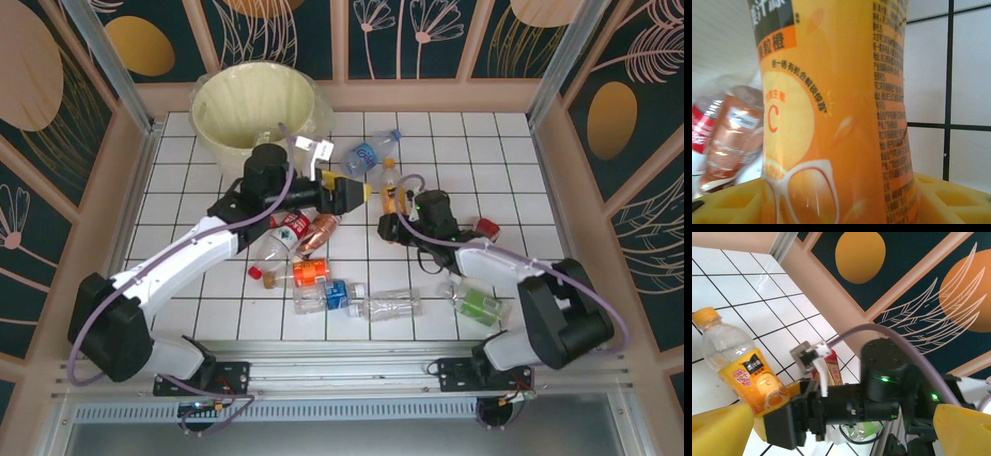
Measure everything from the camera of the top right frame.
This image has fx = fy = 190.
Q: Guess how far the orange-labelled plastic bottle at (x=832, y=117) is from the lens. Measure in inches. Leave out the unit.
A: 2.0
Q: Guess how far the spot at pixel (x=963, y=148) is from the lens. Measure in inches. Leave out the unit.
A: 5.3
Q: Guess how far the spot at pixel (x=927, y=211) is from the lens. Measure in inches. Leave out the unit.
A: 2.5
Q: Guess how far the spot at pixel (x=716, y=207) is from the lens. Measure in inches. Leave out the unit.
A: 2.4
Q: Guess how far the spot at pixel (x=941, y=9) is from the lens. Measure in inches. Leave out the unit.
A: 6.5
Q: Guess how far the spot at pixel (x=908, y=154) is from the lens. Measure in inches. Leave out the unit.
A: 2.6
